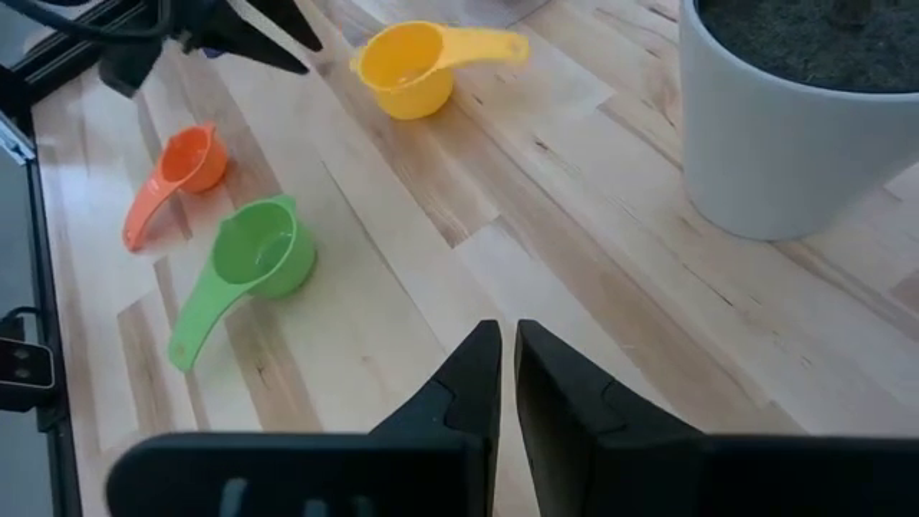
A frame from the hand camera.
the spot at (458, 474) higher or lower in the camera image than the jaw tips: Lower.
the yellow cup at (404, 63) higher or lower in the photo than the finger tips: Higher.
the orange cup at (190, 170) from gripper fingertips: 42.1 cm.
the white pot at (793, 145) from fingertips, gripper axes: Right by 12.6 cm; up by 3.2 cm; forward by 10.3 cm.
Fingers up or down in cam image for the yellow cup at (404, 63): Up.
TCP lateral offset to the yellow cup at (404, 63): Left by 6.5 cm.
